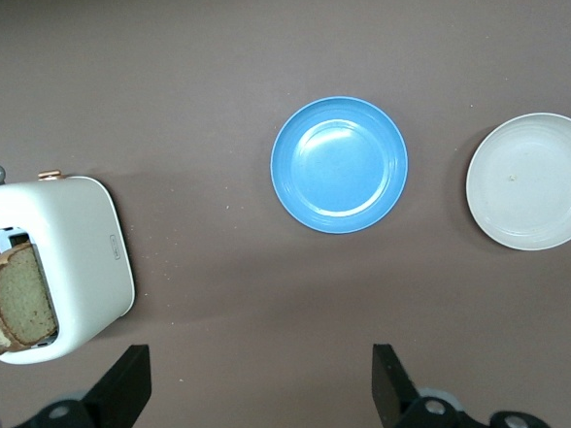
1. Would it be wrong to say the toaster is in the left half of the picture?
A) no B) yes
A) no
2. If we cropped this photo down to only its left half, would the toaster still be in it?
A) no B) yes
B) yes
